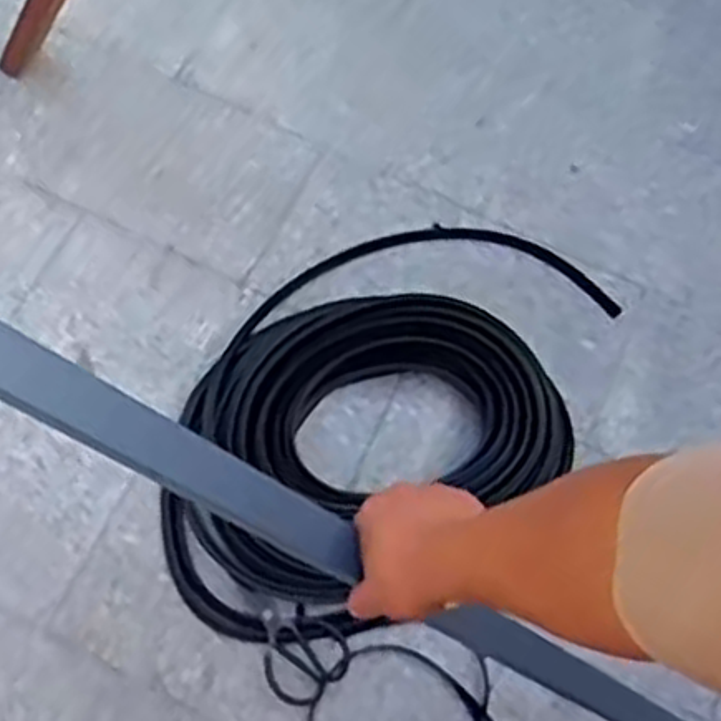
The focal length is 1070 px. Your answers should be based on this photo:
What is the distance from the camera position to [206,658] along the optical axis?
4.963 ft

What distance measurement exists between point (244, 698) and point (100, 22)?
3.924ft

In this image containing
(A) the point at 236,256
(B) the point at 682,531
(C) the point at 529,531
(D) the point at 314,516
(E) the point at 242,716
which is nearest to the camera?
(B) the point at 682,531

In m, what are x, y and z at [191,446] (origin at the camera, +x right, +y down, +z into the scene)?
(-0.108, 0.055, 0.690)

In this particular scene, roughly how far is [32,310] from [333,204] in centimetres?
52.1

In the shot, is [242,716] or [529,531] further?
[242,716]

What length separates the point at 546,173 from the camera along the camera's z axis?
1884 millimetres

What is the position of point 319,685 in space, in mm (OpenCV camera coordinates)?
(-57, 445, 1502)

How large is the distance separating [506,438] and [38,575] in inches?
27.56

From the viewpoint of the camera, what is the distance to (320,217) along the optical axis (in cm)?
179.8

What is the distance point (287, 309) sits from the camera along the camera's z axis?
5.651 ft

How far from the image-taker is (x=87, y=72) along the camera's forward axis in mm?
1896

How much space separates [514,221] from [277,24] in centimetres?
58.7

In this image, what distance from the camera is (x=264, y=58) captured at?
196.1 centimetres

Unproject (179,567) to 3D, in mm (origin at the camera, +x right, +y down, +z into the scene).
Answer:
(-258, 294, 1547)

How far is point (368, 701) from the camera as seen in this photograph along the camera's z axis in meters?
1.501

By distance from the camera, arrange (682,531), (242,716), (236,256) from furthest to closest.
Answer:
(236,256) > (242,716) > (682,531)

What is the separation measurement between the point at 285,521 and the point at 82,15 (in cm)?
144.3

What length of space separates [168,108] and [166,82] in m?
0.111

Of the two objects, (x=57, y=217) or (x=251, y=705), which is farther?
(x=57, y=217)

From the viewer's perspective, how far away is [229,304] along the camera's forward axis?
5.642ft

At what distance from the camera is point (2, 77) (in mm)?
1898

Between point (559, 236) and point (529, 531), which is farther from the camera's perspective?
point (559, 236)
